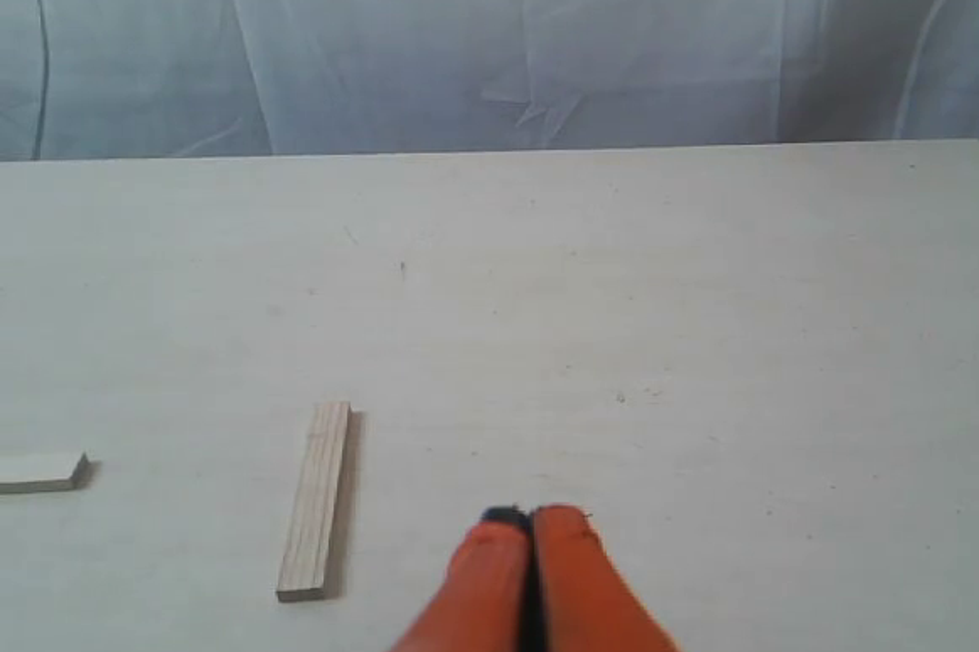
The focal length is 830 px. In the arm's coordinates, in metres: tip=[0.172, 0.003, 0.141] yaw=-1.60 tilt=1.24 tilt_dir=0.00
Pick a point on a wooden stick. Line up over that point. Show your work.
Wooden stick: pixel (300, 582)
Spot straight below the gripper: below the picture
Error right in the picture ≈ -0.096 m
Error up in the picture ≈ 0.117 m
Picture right, in the arm's axes = (cos(yaw), sin(yaw)) = (cos(-1.60), sin(-1.60)) = (-0.029, -1.000)
Picture up, in the arm's axes = (-sin(yaw), cos(yaw)) = (1.000, -0.029)
Move = error right × picture right + error up × picture up = -0.096 × (-0.029, -1.000) + 0.117 × (1.000, -0.029) = (0.120, 0.093) m
Goal = tip + move = (0.172, 0.003) + (0.120, 0.093) = (0.292, 0.096) m
Distance to move = √(0.120² + 0.093²) = 0.152 m
Lined up before the move (within 0.02 m)? 0.152 ≥ 0.02, so no
